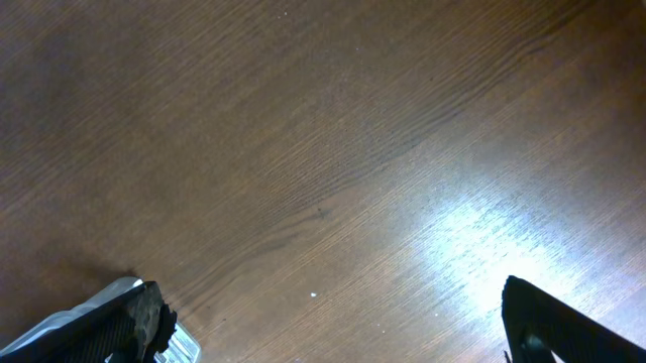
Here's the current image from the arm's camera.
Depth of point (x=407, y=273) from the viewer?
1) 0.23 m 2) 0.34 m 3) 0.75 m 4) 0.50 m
2
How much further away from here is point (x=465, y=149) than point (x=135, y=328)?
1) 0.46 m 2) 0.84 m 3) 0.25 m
3
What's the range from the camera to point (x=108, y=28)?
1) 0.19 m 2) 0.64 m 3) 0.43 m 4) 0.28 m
4
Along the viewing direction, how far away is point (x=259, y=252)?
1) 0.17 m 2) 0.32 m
2
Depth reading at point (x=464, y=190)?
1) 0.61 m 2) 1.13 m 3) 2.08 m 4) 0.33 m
4
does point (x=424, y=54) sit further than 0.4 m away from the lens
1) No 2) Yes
1
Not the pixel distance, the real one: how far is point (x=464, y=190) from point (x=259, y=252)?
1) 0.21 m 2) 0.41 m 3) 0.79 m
1
